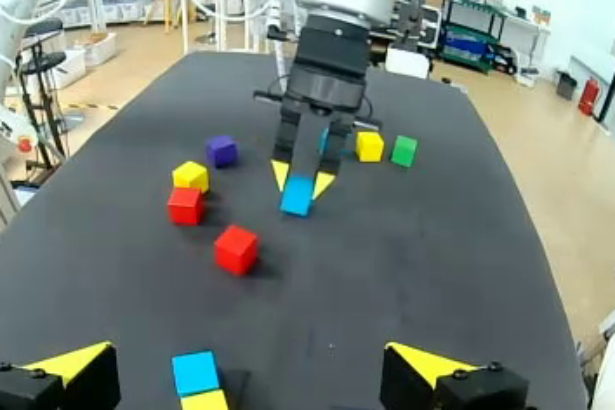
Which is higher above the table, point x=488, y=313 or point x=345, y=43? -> point x=345, y=43
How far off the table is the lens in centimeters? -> 27.8
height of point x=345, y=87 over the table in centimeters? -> 15.5
